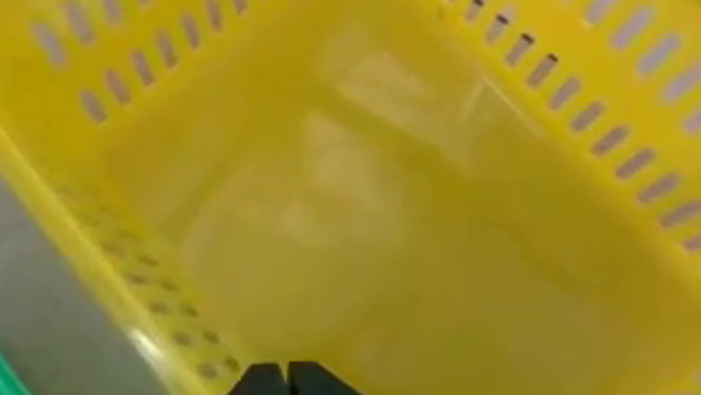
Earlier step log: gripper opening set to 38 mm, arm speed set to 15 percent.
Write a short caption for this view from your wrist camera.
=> Looking down into an empty yellow plastic basket
Need the closer of point column 126, row 304 and the yellow basket at column 444, row 208 to the camera.
=> point column 126, row 304
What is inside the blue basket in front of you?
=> The basket is yellow, not blue, and it looks empty.
Give me the depth of point column 685, row 152. Answer in inches. Digits only.
=> 7.0
How far from the camera would you say point column 121, row 381 is in inches? Digits only.
=> 6.9
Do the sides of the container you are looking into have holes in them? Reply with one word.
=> Yes
For the log: distance between point column 121, row 381 and the yellow basket at column 444, row 208 in inches? Digits only.
=> 3.4
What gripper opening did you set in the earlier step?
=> 38 mm
